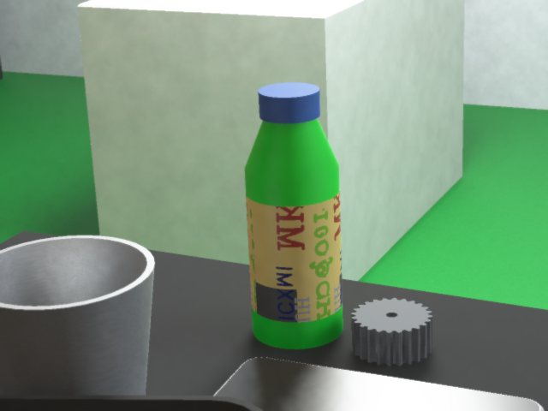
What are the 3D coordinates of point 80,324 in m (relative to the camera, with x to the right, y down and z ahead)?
(-0.075, 0.047, 0.446)

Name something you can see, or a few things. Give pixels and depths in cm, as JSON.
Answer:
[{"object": "gear", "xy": [391, 331], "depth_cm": 55.5}]

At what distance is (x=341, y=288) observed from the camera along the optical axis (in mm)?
589

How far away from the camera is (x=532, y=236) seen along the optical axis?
2.381 m

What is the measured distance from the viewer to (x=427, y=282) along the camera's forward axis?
2.181 metres

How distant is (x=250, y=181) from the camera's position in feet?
1.847

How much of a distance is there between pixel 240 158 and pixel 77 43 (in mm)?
1989

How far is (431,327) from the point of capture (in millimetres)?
570

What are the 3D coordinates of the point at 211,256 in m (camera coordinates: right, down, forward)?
(-0.119, 0.097, 2.173)

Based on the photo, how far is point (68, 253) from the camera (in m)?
0.512

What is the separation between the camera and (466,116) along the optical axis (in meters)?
3.274

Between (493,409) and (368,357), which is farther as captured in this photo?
(368,357)

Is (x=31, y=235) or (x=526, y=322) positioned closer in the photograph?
(x=526, y=322)

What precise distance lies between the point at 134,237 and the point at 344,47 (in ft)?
1.881

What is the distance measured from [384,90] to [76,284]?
174.0 cm

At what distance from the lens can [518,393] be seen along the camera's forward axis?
52.9 centimetres

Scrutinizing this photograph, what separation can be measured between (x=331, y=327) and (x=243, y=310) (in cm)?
6.3

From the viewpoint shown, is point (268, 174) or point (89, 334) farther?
point (268, 174)
